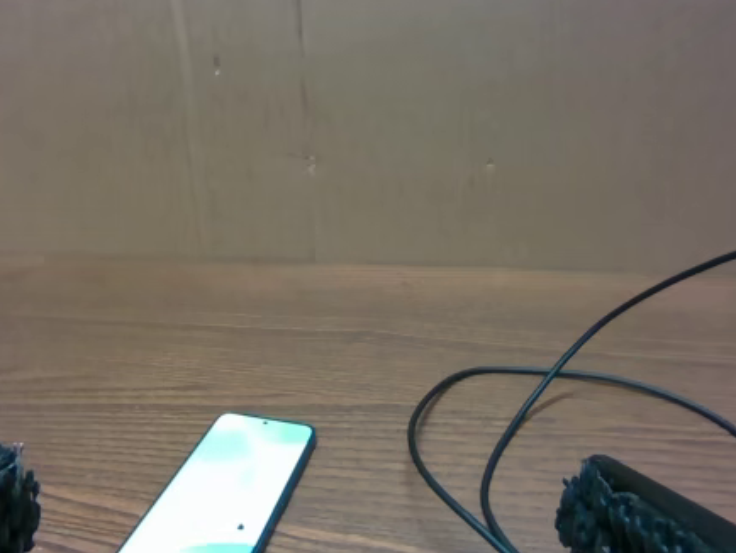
The gripper is lined up with the phone once it moves 6.2 cm left and 18.5 cm down.
Relative to the camera, the phone sits at a depth of 30.5 cm.
